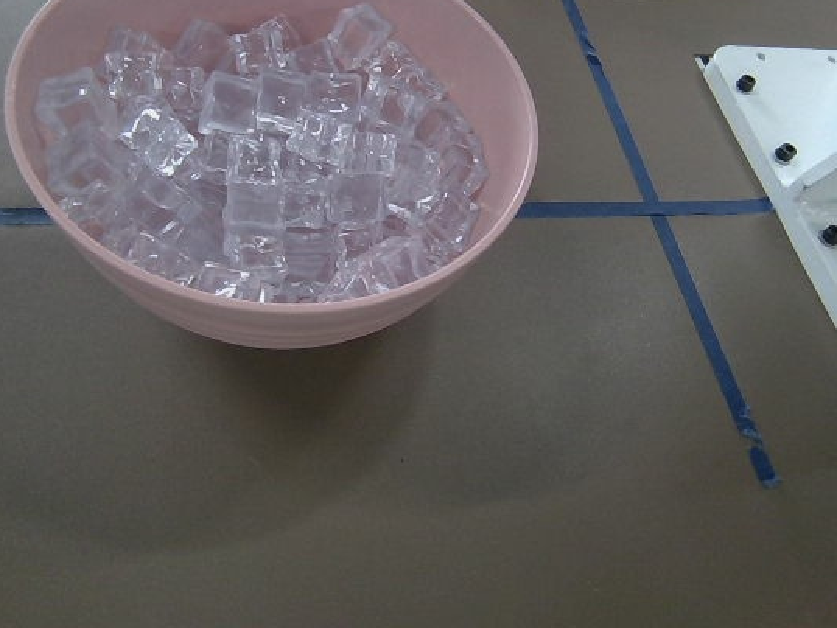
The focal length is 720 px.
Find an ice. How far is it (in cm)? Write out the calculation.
Pixel: (360, 33)
Opposite edges: (334, 55), (377, 12)
Size in pixels = √((377 − 334)² + (55 − 12)²) = 61 px
Actual size ≈ 2.8 cm
Depth = focal length × actual size ÷ size in pixels = 720 × 2.8 ÷ 61 = 33.0 cm
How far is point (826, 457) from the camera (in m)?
0.348
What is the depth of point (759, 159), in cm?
44.5
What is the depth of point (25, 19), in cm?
40.1
